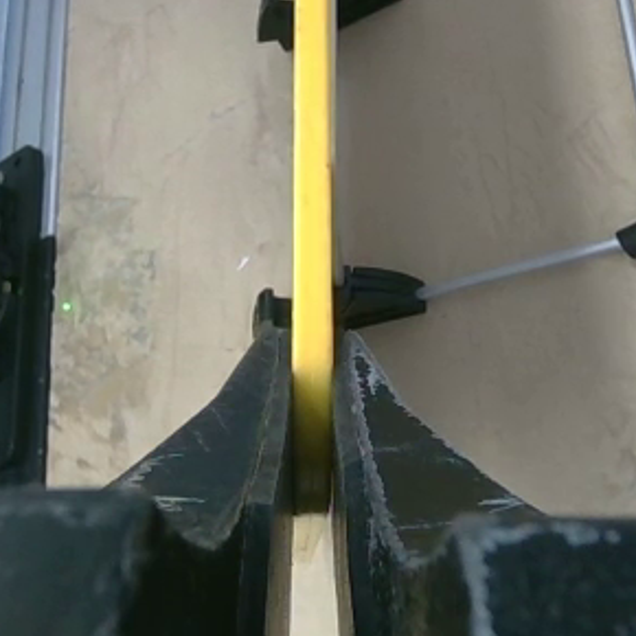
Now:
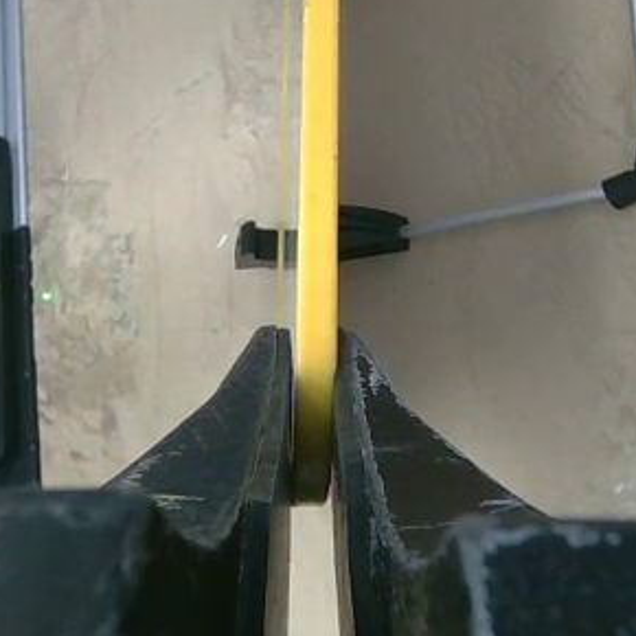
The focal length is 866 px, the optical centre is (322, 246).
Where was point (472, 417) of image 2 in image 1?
[475, 450]
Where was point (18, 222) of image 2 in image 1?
[46, 232]
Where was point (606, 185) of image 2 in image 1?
[620, 235]
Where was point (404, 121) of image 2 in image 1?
[429, 160]
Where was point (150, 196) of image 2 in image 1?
[176, 215]
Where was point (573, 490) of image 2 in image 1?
hidden
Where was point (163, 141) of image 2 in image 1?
[193, 163]
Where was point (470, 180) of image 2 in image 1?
[489, 220]
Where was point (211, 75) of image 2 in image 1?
[245, 103]
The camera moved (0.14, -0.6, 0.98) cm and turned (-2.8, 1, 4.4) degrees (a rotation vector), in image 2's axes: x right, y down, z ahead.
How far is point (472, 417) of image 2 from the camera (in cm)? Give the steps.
Match in image 1: (475, 450)
Lens distortion: small
With the camera's turn undone = (475, 450) rotated by (2.8, -1, -4.4) degrees = (471, 394)
Parallax in y = 394 - 417 = -23 px
Pixels from centre = 394 - 246 = 148 px
Depth = (focal length * move down - pixels from centre * move ahead) / parallax = (866 * (-0.6) - 148 * 0.98) / (-23) = (-519.6 - 145.04) / (-23) = -664.64 / (-23) = 28.9 cm
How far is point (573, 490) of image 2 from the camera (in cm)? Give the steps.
Match in image 1: hidden, so can't triangulate
Depth ~ 26.6 cm
